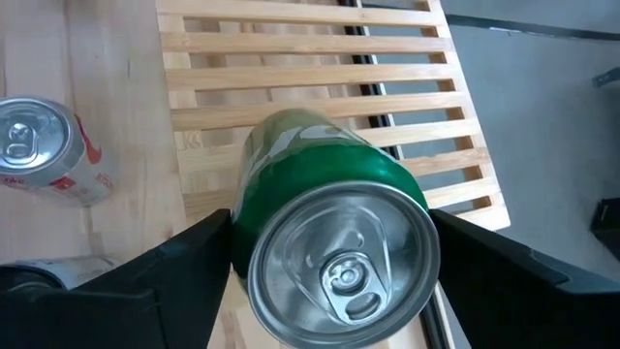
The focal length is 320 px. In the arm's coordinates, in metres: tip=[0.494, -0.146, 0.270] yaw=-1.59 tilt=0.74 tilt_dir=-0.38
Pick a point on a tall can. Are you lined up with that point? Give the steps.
Tall can: at (336, 250)
Going straight down, the gripper lands at: (339, 225)
Offset right in the image ≈ -0.011 m
Offset up in the image ≈ -0.010 m
Image right, in the arm's axes = (cos(yaw), sin(yaw)) = (cos(-1.59), sin(-1.59)) = (-0.019, -1.000)
Image up, in the arm's axes = (-sin(yaw), cos(yaw)) = (1.000, -0.019)
Move = offset right × image right + offset up × image up = -0.011 × (-0.019, -1.000) + (-0.010) × (1.000, -0.019) = (-0.010, 0.011) m
New position = tip + move = (0.494, -0.146) + (-0.010, 0.011) = (0.484, -0.135) m
Length of the move = √((-0.010)² + 0.011²) = 0.015 m
Lined up (within 0.02 m)? 0.015 < 0.02, so yes
